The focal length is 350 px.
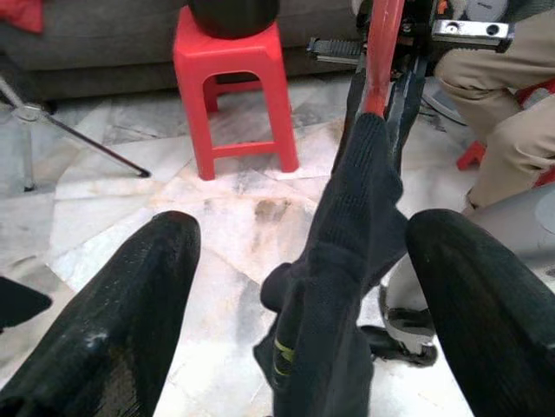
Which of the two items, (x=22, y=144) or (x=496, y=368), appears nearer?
(x=496, y=368)

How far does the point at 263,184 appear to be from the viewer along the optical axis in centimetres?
114.4

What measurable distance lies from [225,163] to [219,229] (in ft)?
0.845

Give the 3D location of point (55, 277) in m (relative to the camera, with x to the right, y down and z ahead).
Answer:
(-0.651, 0.206, 1.006)

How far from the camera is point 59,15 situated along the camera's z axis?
1.073 meters

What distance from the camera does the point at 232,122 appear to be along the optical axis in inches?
51.89

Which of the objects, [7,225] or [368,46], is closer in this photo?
[368,46]

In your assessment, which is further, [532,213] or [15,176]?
[15,176]

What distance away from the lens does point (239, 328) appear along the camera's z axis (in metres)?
0.898

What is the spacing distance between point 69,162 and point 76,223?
0.899 feet

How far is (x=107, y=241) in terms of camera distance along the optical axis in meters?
1.059

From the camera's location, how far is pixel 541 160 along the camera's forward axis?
628mm

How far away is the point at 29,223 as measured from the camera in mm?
1112

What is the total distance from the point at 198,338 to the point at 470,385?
906 millimetres

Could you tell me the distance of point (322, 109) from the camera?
135.5 centimetres

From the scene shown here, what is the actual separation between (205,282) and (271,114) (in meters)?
0.515

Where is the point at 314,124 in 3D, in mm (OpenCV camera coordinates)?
(122, -299, 1283)

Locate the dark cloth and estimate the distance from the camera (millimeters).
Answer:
(347, 287), 100 millimeters
